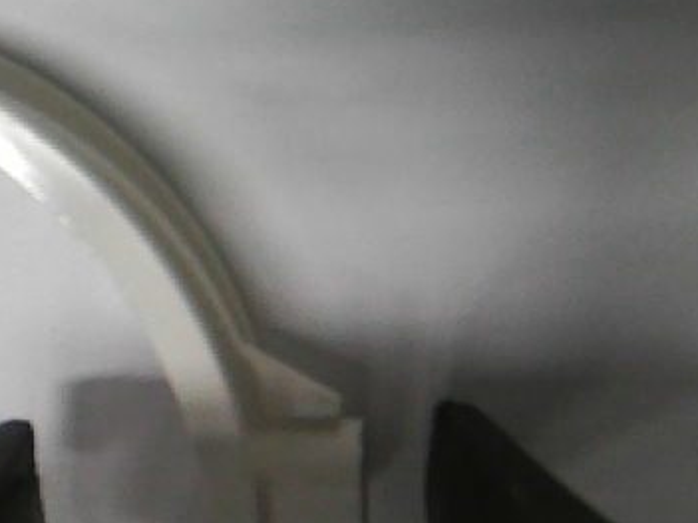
Checking: how far is the spot at (307, 418) from my camera right now? Roughly is fine. Reply in plain English.
111 millimeters from the camera.

Check whether the distance from the camera to the spot at (86, 386) exceeds 300 millimeters.
Nope.

i need the depth for the spot at (144, 486)
Roughly is fine. Reply in plain English.
About 126 millimeters from the camera.

